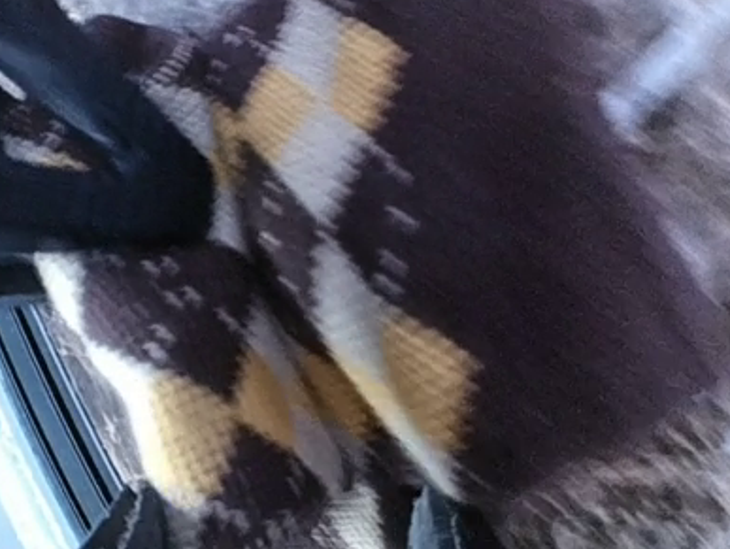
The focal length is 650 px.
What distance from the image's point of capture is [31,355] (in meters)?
0.189

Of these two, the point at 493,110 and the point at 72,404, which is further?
the point at 72,404

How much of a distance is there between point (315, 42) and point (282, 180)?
2.0 cm

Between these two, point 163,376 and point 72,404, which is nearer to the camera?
point 163,376

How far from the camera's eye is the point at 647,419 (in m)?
0.075

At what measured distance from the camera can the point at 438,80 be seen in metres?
0.079

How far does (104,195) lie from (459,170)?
1.80 inches

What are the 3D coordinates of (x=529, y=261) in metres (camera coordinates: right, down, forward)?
(0.020, -0.002, 0.077)

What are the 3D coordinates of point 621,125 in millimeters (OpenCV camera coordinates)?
(30, -17, 70)

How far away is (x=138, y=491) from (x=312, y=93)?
0.057 metres

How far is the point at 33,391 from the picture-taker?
0.195 m

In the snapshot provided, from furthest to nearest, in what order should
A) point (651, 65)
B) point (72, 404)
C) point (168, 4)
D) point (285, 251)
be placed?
point (72, 404) → point (168, 4) → point (285, 251) → point (651, 65)

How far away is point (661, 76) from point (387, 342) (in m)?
0.046

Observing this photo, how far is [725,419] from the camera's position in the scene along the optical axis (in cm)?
6.8

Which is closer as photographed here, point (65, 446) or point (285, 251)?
point (285, 251)

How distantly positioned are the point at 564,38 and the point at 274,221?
0.147 feet

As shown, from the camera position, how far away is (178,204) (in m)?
0.089

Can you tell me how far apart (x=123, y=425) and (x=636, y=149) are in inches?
5.50

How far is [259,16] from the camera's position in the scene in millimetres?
94

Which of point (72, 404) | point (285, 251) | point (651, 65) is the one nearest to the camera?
point (651, 65)

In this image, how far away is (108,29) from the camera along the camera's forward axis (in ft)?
0.338

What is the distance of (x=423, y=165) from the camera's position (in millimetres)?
80

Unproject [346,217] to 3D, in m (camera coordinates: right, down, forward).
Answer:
(-0.002, -0.007, 0.083)
